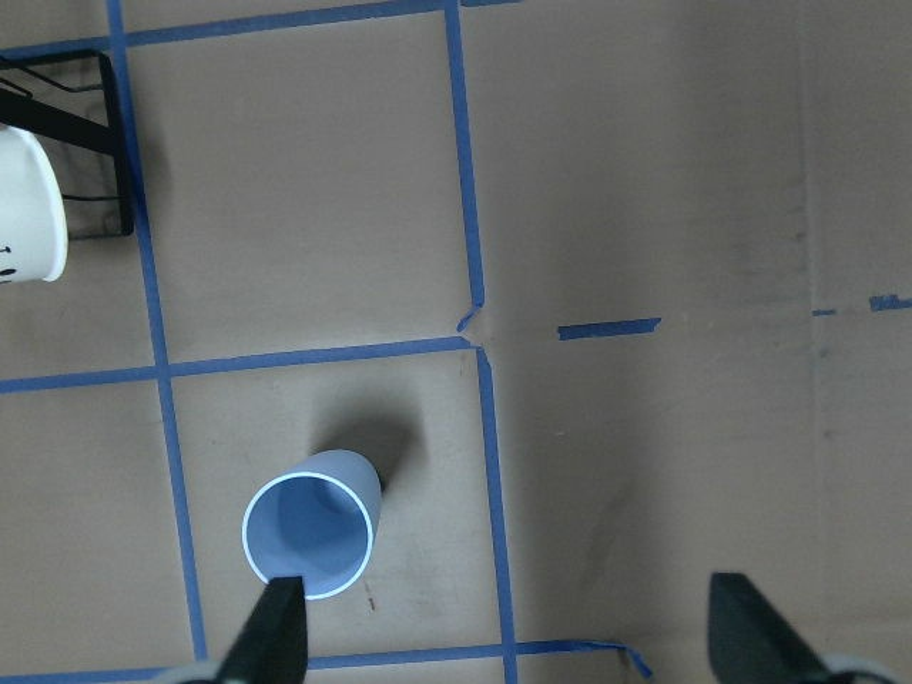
Measured from the fingertips in the gripper frame, the cup at (33, 220) lies 25.5 centimetres left, 10.5 centimetres up and 22.6 centimetres forward.
